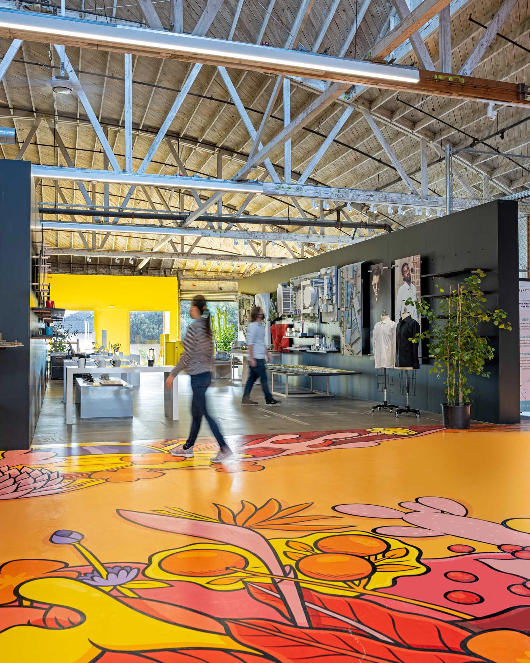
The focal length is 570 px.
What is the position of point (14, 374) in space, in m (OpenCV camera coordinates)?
(-2.51, 0.43, 5.70)

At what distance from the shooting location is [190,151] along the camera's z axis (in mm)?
15062

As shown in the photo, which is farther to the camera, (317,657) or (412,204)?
(412,204)

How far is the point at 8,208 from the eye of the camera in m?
5.79

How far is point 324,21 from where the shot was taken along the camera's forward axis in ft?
26.3

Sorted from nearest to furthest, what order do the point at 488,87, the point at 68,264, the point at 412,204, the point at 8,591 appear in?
1. the point at 8,591
2. the point at 488,87
3. the point at 412,204
4. the point at 68,264

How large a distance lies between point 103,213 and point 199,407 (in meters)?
9.61

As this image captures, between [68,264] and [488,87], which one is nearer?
[488,87]

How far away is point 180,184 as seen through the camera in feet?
31.6

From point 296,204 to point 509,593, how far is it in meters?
13.8

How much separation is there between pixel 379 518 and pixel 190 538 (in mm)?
1186

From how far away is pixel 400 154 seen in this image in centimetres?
1267

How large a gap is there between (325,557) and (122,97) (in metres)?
11.7

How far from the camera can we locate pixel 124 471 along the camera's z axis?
4828 millimetres

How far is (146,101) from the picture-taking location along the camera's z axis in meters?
12.2

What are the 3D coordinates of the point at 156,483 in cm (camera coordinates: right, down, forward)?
(-85, 119, 446)

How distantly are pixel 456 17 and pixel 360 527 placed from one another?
26.5ft

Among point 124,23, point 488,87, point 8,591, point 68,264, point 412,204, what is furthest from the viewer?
point 68,264

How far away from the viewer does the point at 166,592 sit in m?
2.54

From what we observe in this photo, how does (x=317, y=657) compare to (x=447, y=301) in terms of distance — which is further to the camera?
(x=447, y=301)

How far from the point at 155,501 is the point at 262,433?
2861mm

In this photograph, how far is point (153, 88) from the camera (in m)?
11.6

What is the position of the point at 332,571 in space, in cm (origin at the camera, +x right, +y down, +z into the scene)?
(33, 117, 278)
